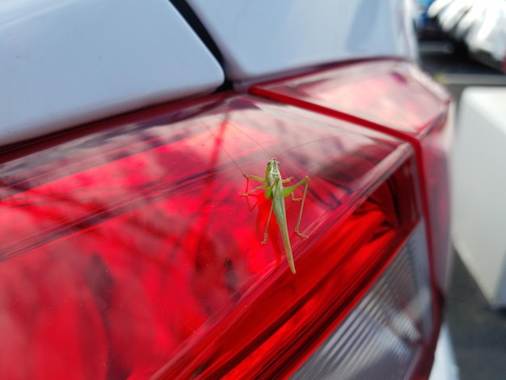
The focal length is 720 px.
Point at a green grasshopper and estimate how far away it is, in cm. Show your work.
Position in the image: (279, 203)
Opposite edges: (271, 158), (294, 273)
Size in the image = sqrt((294 - 271)^2 + (273 - 158)^2) = 117 px
Real size: about 2.7 cm
Distance = focal length * real size / size in the image = 720 * 2.7 / 117 = 16.6 cm
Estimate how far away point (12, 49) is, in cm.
16.5
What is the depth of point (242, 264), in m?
0.15
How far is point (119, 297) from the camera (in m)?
0.14
